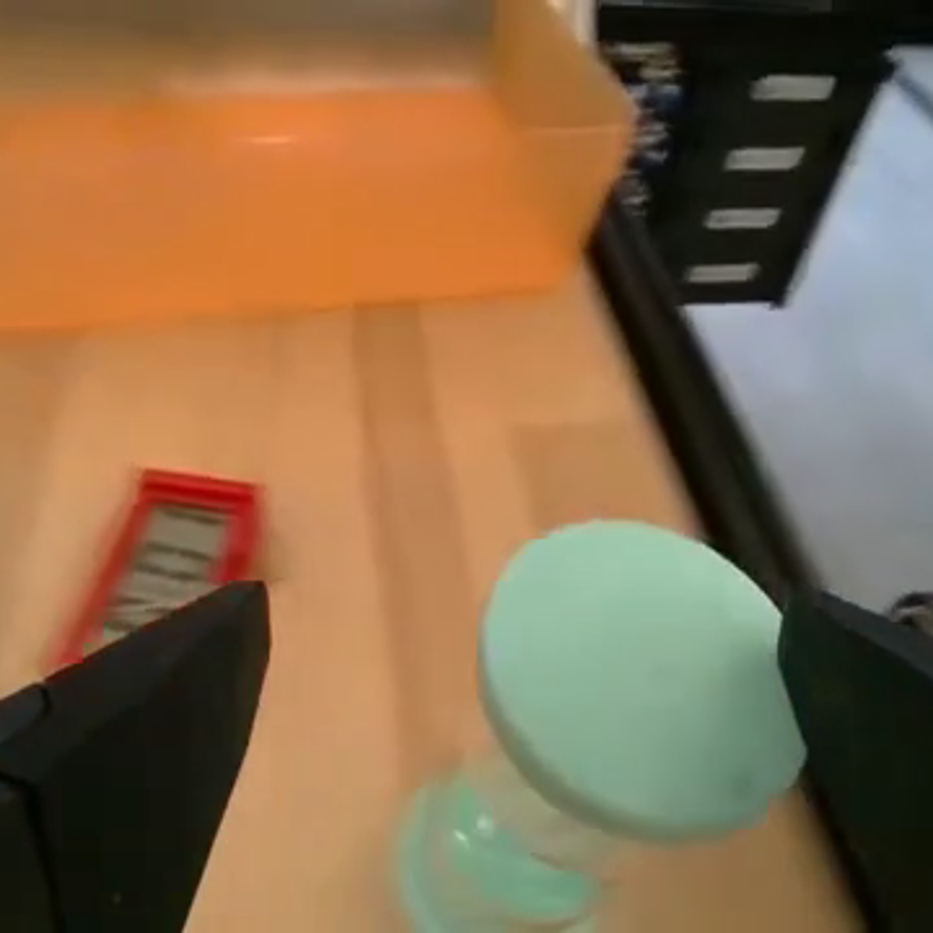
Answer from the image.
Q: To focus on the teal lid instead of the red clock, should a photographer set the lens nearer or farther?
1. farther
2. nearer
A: 2
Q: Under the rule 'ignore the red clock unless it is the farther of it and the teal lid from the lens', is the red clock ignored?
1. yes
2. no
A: 2
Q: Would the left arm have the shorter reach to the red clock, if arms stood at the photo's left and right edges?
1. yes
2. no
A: 1
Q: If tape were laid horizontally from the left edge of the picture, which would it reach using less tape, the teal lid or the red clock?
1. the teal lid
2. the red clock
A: 2
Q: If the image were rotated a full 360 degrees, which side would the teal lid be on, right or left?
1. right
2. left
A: 1
